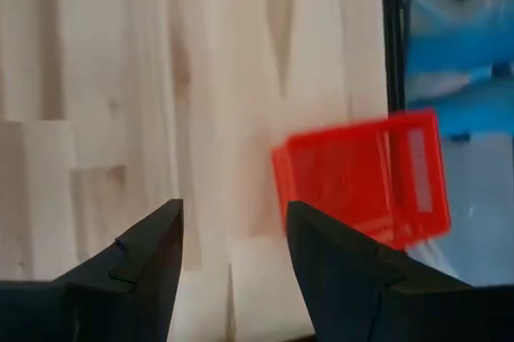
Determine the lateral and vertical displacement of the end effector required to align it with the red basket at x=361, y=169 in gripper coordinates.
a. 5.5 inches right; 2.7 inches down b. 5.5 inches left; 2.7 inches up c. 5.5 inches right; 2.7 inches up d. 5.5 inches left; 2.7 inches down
a
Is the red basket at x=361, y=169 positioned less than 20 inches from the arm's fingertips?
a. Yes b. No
a
